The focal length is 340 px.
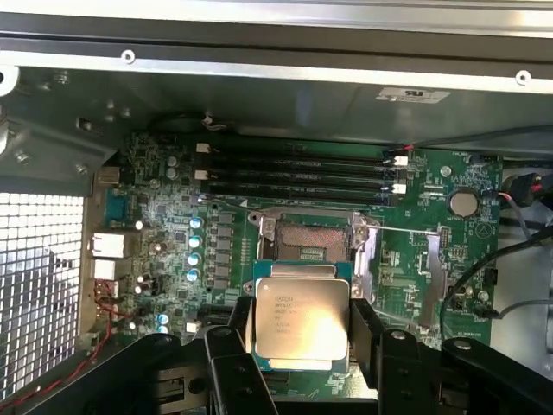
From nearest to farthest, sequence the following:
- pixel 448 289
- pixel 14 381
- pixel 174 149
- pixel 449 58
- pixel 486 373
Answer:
pixel 486 373, pixel 449 58, pixel 14 381, pixel 448 289, pixel 174 149

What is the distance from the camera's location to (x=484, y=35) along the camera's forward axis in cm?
11.6

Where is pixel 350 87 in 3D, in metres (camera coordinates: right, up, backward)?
(0.035, 0.057, -0.157)

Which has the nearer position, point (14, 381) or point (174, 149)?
point (14, 381)

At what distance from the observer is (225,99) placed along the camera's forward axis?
20.1 centimetres

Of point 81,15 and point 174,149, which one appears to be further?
point 174,149

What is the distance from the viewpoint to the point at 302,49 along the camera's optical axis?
0.120 m

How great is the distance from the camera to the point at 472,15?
117mm

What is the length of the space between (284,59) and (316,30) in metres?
0.015

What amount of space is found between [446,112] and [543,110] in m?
0.044

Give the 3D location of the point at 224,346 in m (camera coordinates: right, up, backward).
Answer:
(-0.015, -0.039, -0.098)

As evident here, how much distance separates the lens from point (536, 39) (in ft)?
0.380

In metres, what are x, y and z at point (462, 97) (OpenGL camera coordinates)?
(0.087, 0.053, -0.158)

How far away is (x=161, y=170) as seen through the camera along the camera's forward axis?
281 mm

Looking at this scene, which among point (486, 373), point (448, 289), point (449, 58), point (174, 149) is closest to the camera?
point (486, 373)

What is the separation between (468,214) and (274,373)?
19.8cm

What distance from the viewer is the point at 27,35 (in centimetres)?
12.5

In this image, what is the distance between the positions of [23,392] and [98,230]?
11.1 cm

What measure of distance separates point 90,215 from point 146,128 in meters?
0.078

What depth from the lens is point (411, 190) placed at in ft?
0.888

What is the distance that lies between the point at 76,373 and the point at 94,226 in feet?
0.345

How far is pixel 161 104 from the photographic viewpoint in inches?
8.17

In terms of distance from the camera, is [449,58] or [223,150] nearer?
[449,58]
